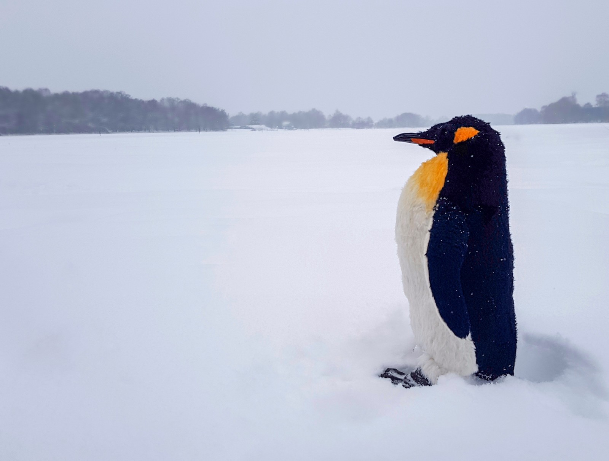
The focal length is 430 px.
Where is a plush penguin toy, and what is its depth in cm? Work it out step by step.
Position in the image: (457, 254)
Endpoints: (455, 117), (461, 374)
Apparent span = sqrt((461 - 455)^2 + (374 - 117)^2) = 257 px
True span ≈ 58.0 cm
Depth = focal length * true span / apparent span = 430 * 58.0 / 257 = 97.0 cm
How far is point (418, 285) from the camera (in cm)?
101.5
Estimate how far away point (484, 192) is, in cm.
92.9
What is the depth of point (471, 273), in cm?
96.3
